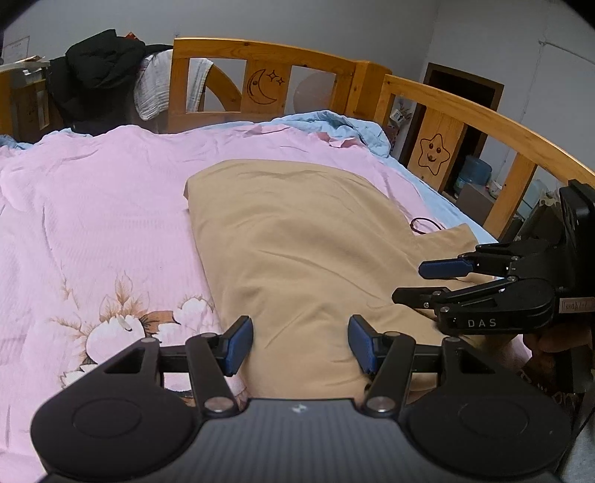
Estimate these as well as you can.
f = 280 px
spatial distance the surface at [440, 350] to the surface at [275, 247]: 137 millimetres
spatial distance the surface at [468, 188] to the surface at [239, 183]: 1990 millimetres
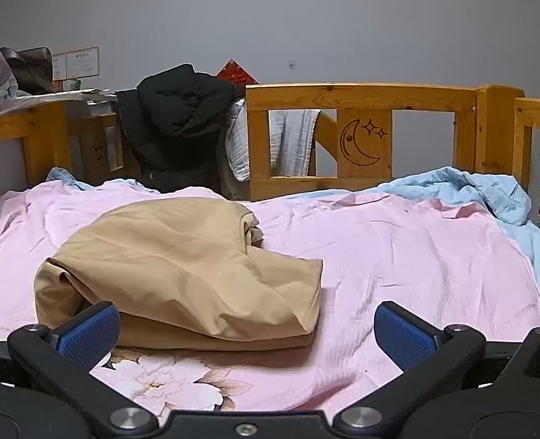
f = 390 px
spatial distance the surface at [246, 329] to the surface at [38, 25]: 3108 millimetres
spatial distance the surface at [460, 1] to the surface at [488, 5]: 206 millimetres
